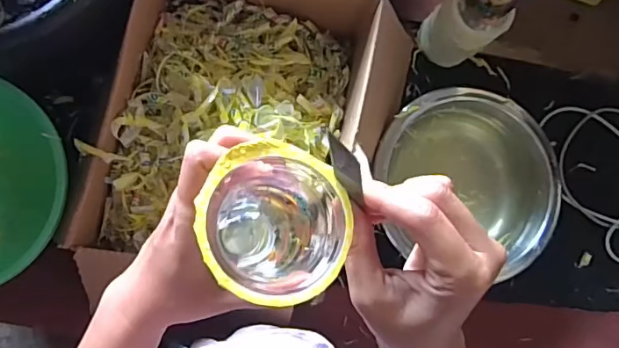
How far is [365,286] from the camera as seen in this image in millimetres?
242

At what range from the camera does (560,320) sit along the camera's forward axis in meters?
0.648

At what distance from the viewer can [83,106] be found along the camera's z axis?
23.45 inches

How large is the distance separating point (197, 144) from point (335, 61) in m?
0.425

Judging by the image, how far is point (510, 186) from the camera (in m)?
0.644

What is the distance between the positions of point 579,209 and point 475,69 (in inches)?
9.25

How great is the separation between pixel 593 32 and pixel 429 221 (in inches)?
26.26

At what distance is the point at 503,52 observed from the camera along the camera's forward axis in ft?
2.343

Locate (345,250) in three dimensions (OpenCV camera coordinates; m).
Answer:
(0.017, 0.037, 0.236)

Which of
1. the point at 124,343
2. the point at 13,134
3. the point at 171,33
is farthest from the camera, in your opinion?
the point at 171,33

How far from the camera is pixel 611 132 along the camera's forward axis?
72.5cm

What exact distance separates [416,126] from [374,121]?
0.091 metres

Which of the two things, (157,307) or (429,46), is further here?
(429,46)

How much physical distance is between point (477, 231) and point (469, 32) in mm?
444

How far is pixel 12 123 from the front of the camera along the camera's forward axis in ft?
1.701

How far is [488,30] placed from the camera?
2.018ft

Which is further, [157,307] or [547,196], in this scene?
[547,196]

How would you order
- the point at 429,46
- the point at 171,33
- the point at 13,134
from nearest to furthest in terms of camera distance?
the point at 13,134, the point at 171,33, the point at 429,46

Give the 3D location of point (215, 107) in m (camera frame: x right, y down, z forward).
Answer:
(-0.104, -0.070, 0.541)

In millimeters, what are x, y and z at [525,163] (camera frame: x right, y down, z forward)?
(263, -10, 636)

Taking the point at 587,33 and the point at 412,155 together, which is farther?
the point at 587,33

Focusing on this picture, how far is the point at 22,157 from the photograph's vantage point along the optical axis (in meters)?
0.529

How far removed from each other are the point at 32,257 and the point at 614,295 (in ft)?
2.404
